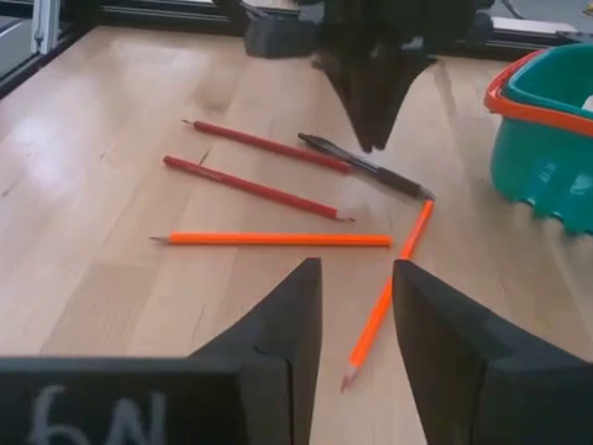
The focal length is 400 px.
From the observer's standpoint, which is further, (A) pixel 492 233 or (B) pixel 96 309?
(A) pixel 492 233

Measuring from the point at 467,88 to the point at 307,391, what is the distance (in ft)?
1.617

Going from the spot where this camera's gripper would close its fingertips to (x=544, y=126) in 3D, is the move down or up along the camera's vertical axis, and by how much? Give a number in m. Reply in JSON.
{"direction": "up", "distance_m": 0.084}

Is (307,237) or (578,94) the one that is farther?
(578,94)

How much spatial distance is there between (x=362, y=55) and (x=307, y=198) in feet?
0.384

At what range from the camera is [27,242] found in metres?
0.291

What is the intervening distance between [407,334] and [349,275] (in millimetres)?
185

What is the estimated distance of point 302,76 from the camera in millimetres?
491

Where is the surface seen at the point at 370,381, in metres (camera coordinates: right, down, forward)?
(0.041, 0.089, 0.224)

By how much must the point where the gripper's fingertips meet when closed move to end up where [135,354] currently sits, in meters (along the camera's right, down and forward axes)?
(-0.108, 0.056, 0.125)

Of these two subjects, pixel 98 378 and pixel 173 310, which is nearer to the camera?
pixel 98 378

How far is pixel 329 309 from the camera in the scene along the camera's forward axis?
0.842 feet

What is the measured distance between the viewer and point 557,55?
336 millimetres

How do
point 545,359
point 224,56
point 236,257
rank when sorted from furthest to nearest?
point 224,56, point 236,257, point 545,359

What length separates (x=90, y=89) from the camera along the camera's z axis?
45.0 centimetres

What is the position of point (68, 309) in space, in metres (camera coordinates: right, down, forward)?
(-0.139, 0.053, 0.253)

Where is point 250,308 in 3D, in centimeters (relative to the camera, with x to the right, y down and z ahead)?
(-2.9, 5.4, 25.6)

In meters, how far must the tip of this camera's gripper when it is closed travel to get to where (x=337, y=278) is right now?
0.167

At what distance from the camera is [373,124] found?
1.013 ft

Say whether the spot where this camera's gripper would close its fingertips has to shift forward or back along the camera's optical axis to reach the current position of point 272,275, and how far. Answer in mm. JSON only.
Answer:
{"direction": "forward", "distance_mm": 167}

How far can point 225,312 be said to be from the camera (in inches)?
10.00

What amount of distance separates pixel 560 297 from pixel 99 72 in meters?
0.518

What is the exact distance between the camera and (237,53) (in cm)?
53.3

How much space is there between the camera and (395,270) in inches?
4.07

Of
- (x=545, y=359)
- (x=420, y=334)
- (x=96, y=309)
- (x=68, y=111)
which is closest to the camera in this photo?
(x=545, y=359)

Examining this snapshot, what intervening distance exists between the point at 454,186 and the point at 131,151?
0.951 feet

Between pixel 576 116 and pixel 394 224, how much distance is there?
0.139 meters
